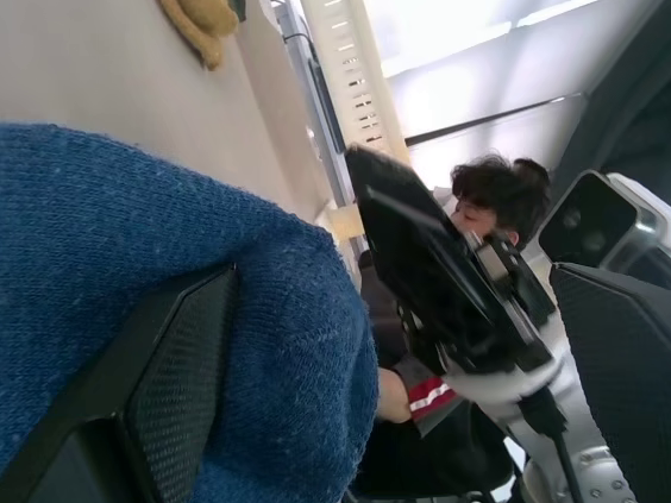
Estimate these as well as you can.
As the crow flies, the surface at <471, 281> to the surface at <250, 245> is 3.7 inches.
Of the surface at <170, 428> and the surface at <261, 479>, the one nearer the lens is the surface at <170, 428>.
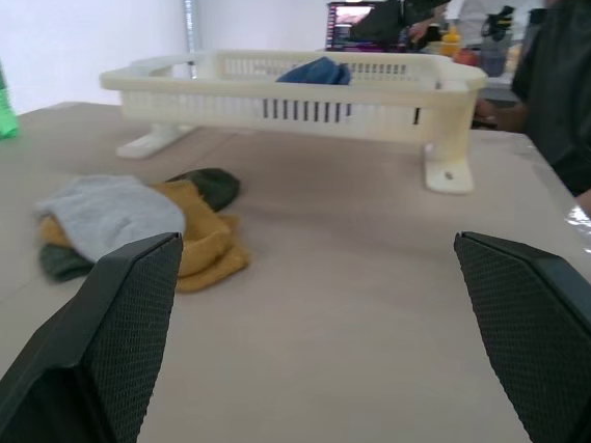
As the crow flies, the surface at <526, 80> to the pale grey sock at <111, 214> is 39.0 inches.
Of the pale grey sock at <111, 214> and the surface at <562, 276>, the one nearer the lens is the surface at <562, 276>.
